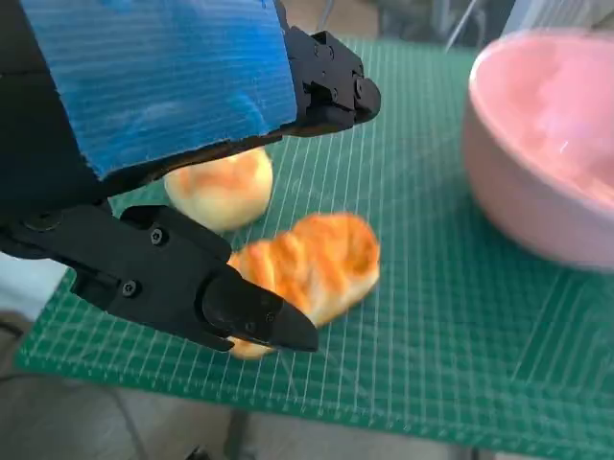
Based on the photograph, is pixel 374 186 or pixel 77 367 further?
pixel 374 186

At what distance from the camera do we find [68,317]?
9.17 inches

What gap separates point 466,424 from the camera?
0.676ft

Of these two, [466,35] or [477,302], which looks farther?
[466,35]

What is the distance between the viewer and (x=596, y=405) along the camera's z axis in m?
0.214

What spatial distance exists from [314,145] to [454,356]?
0.679ft

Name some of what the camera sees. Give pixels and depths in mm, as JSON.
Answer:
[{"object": "elongated golden bread", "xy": [312, 269], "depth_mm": 208}, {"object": "round bun", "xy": [223, 188], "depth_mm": 259}, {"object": "pink bowl", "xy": [547, 154], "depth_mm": 307}]

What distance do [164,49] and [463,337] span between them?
0.236 m

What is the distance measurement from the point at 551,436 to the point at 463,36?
3.748 feet

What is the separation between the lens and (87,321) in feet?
0.762

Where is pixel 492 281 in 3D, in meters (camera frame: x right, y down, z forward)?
(0.130, 0.034, 0.261)

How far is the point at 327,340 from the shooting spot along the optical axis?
9.11 inches

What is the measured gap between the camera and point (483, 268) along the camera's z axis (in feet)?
0.876

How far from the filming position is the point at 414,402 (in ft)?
0.694

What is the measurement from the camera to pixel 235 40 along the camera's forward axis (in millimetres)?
65

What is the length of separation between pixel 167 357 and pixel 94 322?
0.054m

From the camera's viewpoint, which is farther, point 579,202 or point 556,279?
point 556,279

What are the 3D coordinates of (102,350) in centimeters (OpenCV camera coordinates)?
(-12.1, 7.0, 22.2)
